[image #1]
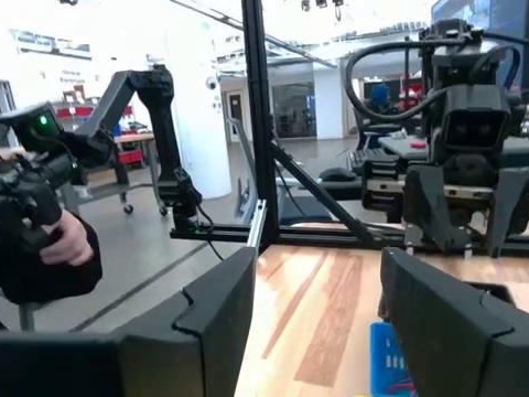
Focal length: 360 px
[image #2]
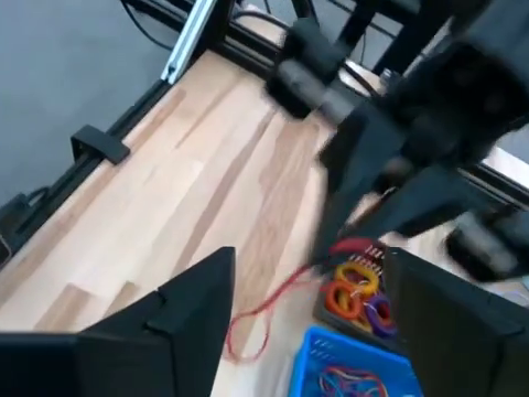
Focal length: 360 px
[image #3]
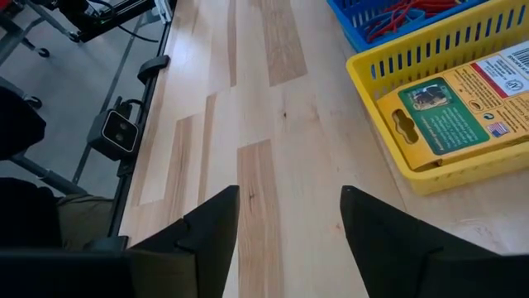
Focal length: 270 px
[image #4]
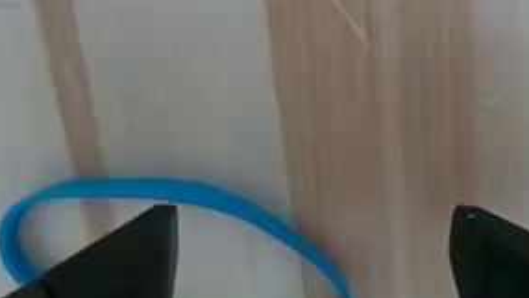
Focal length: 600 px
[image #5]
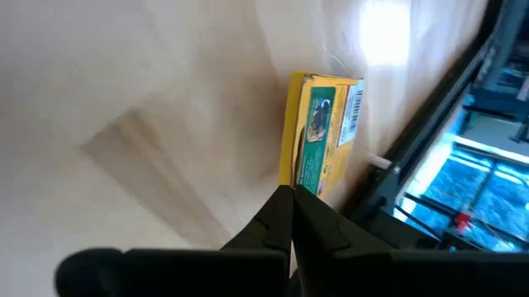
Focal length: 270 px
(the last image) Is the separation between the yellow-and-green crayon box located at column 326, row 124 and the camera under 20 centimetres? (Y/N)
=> Y
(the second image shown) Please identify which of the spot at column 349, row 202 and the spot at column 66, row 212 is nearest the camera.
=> The spot at column 349, row 202
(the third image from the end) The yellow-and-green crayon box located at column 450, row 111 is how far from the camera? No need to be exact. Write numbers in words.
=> Nineteen centimetres
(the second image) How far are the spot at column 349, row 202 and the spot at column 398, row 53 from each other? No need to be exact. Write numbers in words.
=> Eighty-six centimetres
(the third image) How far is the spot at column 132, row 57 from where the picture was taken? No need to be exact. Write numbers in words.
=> Two hundred fifty-three centimetres
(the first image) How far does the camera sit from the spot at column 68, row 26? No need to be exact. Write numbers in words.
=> Five hundred three centimetres
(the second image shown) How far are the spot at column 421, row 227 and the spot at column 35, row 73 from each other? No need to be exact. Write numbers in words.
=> One hundred sixty-nine centimetres
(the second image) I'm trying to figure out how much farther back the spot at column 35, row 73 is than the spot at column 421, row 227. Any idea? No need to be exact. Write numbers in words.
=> One hundred twenty-six centimetres
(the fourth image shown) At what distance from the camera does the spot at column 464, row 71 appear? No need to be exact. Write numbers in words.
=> Eleven centimetres
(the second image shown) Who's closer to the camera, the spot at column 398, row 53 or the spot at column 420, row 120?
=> The spot at column 420, row 120
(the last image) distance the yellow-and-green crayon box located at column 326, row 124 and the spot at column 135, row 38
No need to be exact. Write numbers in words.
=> Nine centimetres
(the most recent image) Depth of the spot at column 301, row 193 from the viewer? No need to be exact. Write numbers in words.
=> Nine centimetres
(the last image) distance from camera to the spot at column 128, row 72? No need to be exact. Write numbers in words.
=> Nine centimetres
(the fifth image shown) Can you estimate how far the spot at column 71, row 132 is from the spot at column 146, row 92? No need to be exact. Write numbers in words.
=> Three centimetres
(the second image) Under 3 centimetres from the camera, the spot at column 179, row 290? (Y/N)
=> N
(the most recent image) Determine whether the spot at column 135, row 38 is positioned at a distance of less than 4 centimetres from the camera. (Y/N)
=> N
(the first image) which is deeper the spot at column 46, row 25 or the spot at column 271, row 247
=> The spot at column 46, row 25
